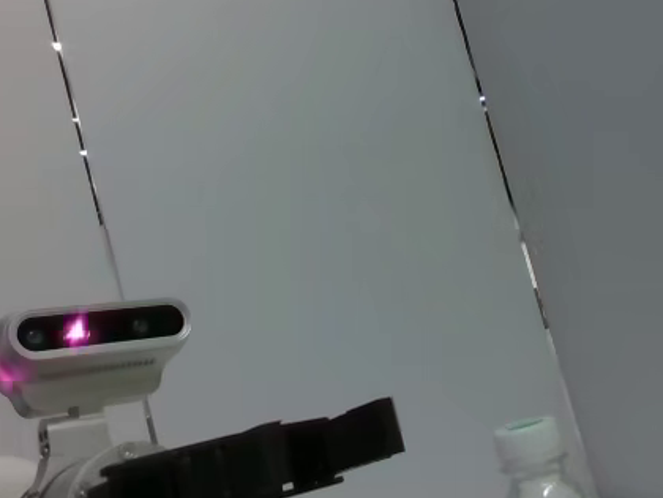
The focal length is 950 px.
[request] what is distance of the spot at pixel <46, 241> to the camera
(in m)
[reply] Somewhere near 0.853 m.
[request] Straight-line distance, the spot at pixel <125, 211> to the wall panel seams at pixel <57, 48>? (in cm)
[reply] Estimated: 15.9 cm.
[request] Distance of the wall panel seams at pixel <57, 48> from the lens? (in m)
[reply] I'd say 0.880 m.
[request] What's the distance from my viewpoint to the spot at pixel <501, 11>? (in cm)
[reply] The depth is 91.7 cm.
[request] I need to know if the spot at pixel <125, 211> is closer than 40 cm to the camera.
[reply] no
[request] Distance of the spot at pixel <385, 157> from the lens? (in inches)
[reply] That's 37.5 in.
